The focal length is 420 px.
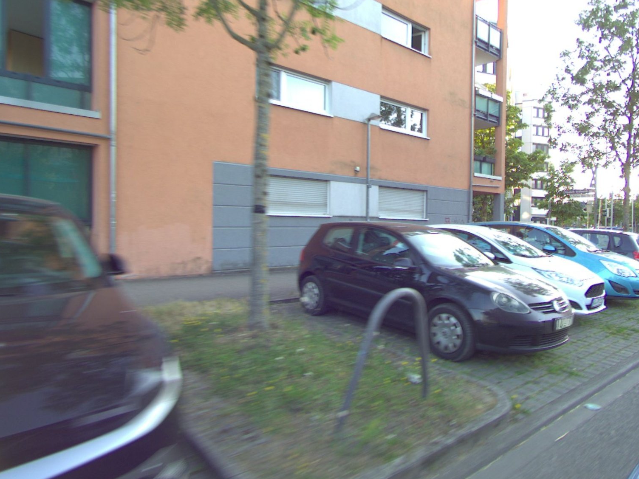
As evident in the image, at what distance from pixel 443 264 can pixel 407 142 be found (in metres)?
10.0

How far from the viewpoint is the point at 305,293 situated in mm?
6771

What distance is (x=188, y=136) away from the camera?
9.63 m

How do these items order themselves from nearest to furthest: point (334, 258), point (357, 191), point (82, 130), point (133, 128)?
point (334, 258) < point (82, 130) < point (133, 128) < point (357, 191)

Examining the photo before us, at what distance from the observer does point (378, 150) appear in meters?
13.3

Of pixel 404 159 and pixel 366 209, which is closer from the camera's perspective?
pixel 366 209

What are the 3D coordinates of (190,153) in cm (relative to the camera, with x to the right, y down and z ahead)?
(-292, -190, 968)

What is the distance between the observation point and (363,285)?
5.68 metres

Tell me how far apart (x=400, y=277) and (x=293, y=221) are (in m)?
6.61

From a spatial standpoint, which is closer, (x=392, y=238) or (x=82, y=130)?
(x=392, y=238)

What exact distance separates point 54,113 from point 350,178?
751 cm

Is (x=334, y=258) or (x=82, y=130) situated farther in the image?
(x=82, y=130)

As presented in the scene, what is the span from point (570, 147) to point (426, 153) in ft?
16.1

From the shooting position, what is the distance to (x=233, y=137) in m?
10.3

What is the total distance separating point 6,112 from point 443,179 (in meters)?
12.8

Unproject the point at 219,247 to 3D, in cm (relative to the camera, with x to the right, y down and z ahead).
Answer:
(-239, 19, 1017)

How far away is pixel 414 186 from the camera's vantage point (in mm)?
14432

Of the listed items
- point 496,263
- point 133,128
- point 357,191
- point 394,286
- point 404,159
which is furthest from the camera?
point 404,159

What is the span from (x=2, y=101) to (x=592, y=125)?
17.0 metres

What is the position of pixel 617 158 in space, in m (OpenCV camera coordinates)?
(10.18, -2.65, 14.00)

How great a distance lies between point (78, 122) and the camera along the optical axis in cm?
827

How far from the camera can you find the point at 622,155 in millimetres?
13402

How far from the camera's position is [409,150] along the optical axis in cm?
1425
